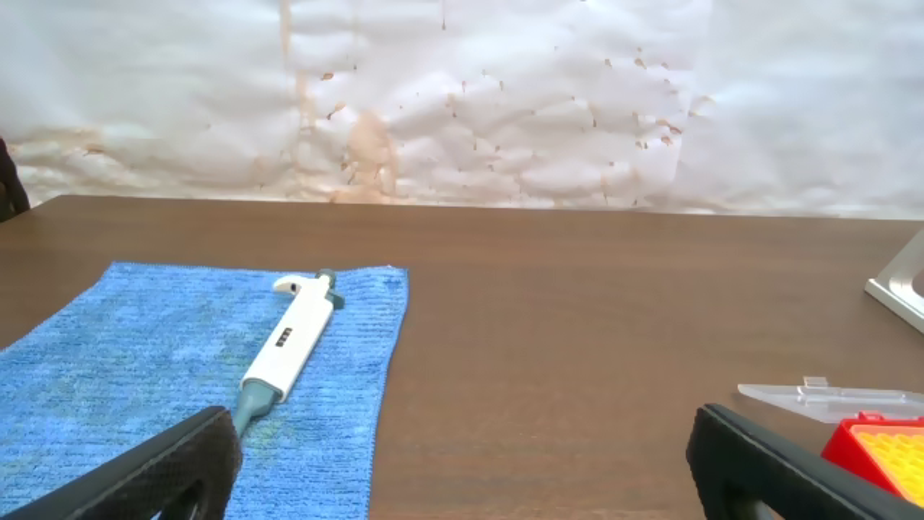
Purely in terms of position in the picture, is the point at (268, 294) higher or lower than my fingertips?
In the picture, the point at (268, 294) appears higher than the fingertips.
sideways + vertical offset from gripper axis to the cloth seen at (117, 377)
The sideways and vertical offset from the gripper's axis to the cloth seen at (117, 377) is 25.2 cm to the left and 14.8 cm down.
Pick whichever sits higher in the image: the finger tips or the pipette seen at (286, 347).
The pipette seen at (286, 347) is higher in the image.
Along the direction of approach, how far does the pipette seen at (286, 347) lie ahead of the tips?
Projected onto the approach axis, the distance from the fingertips to the pipette seen at (286, 347) comes to 19.6 cm.
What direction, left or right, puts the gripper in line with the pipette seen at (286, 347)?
The lateral correction needed for the pipette seen at (286, 347) is to the left.
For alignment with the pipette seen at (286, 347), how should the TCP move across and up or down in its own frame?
In the gripper frame, pointing the fingers straight at the pipette seen at (286, 347) calls for a shift of 13.4 cm to the left and 13.3 cm down.
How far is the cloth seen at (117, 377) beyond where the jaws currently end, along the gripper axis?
The axial distance from the jaws to the cloth seen at (117, 377) is 17.3 cm.
